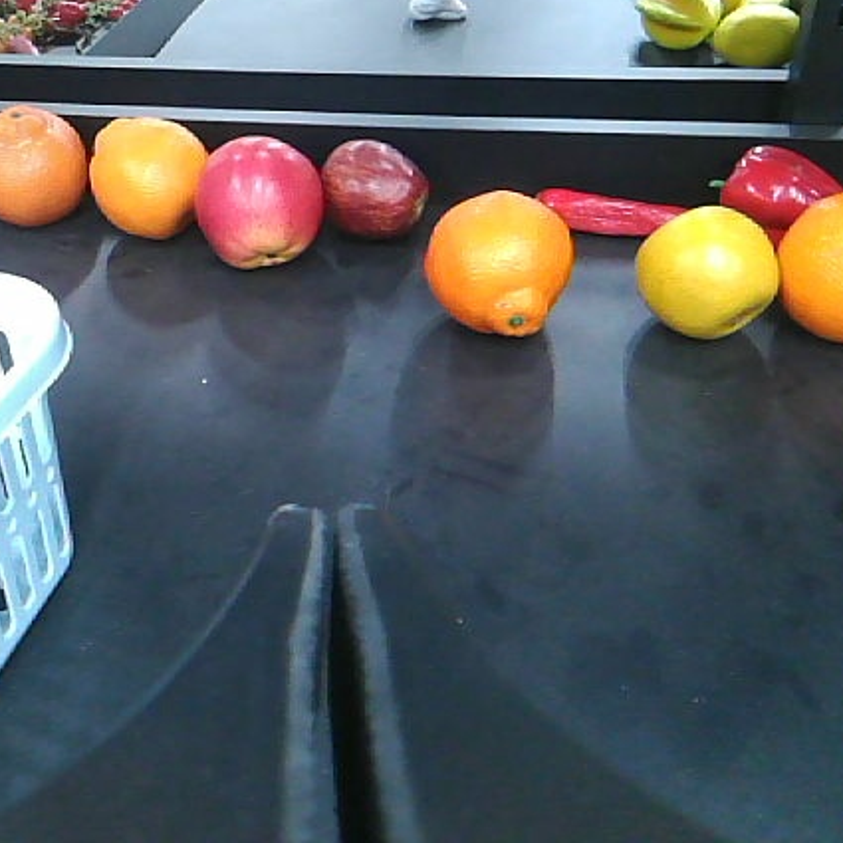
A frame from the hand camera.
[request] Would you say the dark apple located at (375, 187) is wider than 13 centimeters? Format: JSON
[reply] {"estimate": false}
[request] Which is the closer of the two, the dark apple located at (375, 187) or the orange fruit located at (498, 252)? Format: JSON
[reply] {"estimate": "orange fruit"}
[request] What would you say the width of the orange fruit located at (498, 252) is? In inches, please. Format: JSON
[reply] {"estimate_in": 3.4}
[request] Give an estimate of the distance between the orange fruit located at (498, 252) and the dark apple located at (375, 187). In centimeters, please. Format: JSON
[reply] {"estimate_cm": 14.3}
